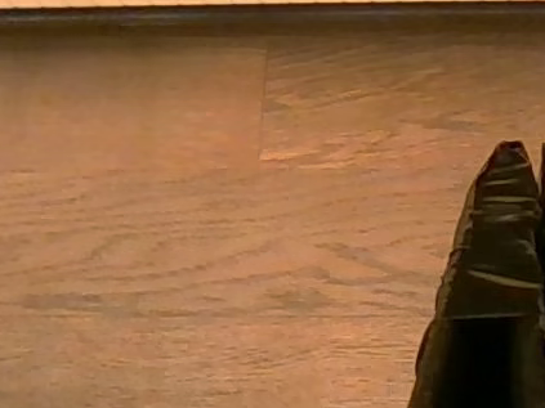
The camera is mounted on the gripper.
3D distance between the point at (434, 40) and the point at (27, 273) - 409 mm
the point at (537, 70) distance to camera - 726 mm
measured depth of the point at (434, 40) - 758 mm
the point at (44, 306) z-depth - 746 mm
the point at (146, 139) distance from lens - 782 mm
